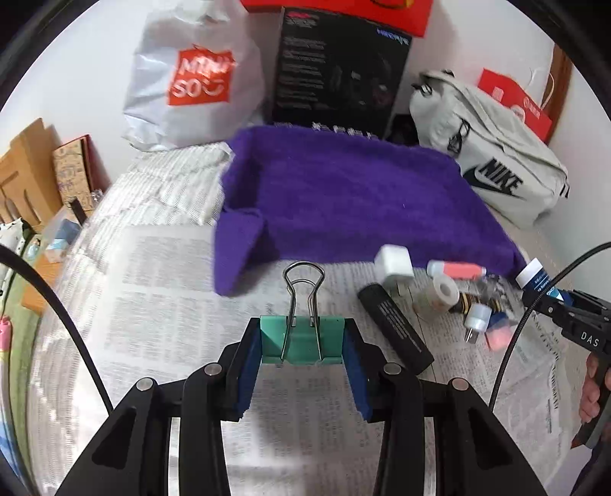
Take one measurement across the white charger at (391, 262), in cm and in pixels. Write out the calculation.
Physical size ≈ 3.2 cm
Edges: (386, 244), (397, 283)
Size in pixels = √((397 - 386)² + (283 - 244)²) = 41 px
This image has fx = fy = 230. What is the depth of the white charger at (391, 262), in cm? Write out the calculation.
Distance from the camera = focal length × physical size / size in pixels = 230 × 3.2 / 41 = 18.0 cm
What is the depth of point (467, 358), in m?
0.15
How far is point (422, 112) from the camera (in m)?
0.33
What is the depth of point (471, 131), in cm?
26.6
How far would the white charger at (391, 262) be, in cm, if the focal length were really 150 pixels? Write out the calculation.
Distance from the camera = focal length × physical size / size in pixels = 150 × 3.2 / 41 = 11.7 cm
